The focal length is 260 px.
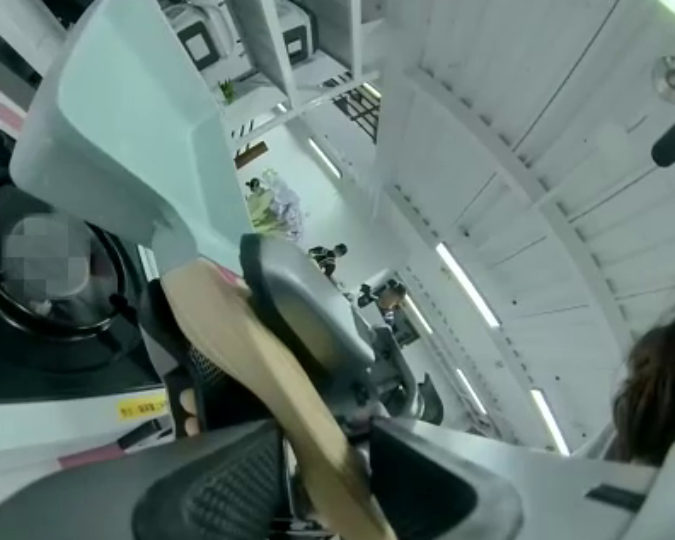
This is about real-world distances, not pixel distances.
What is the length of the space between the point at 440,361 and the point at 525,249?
127.68 inches

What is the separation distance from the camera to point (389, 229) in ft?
14.915

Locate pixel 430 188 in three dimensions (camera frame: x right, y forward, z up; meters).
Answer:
(1.194, 3.203, 1.068)

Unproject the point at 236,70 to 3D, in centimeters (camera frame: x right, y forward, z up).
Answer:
(-63.4, 139.8, 130.6)

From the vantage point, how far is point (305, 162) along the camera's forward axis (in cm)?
469.2

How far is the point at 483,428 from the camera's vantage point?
170.96 inches

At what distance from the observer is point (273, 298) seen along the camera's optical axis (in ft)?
0.261

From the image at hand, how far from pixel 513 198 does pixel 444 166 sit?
906mm

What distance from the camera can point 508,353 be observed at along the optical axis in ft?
10.915

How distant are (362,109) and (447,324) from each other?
4.363m

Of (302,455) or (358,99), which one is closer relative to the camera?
(302,455)

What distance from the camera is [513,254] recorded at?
2459 mm

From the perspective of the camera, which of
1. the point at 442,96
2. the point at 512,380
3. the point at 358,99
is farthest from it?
the point at 358,99

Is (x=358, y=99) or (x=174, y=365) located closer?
(x=174, y=365)

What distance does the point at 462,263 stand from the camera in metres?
3.471

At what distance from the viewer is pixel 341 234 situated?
4571 millimetres

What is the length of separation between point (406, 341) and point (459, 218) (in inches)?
109.02

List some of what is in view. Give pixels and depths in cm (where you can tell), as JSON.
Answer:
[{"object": "black burner", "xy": [40, 271]}, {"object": "pan", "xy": [125, 101]}, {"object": "handle", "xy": [294, 407], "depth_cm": 8.0}]
